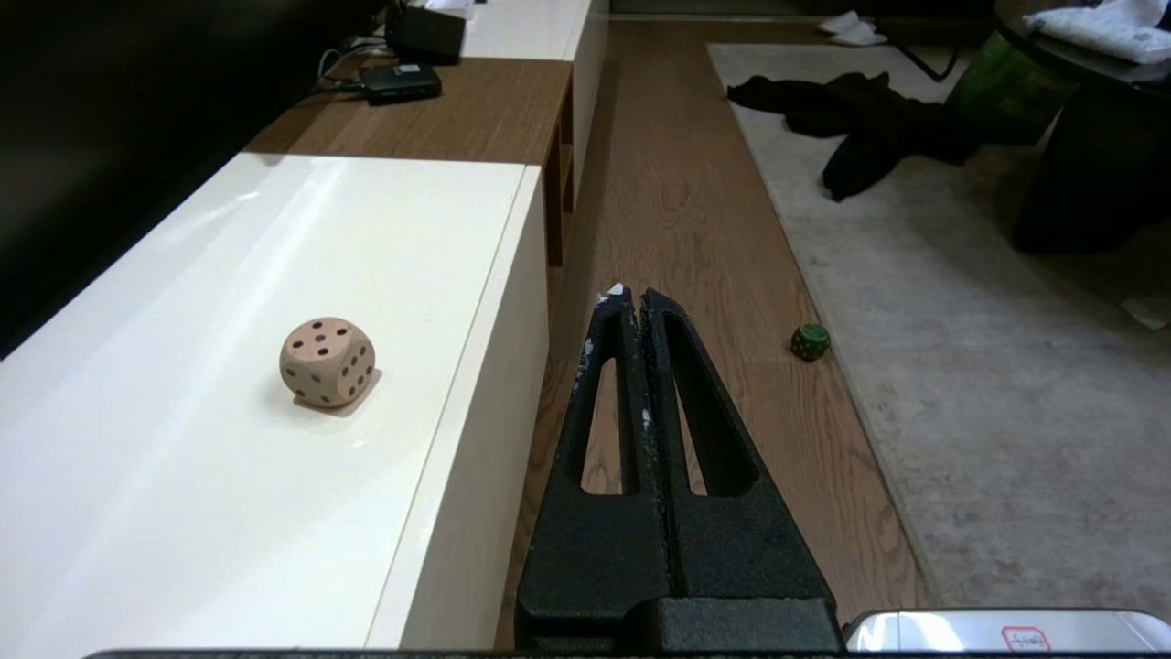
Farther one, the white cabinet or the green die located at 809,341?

That's the green die.

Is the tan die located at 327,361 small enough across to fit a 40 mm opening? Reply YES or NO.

NO

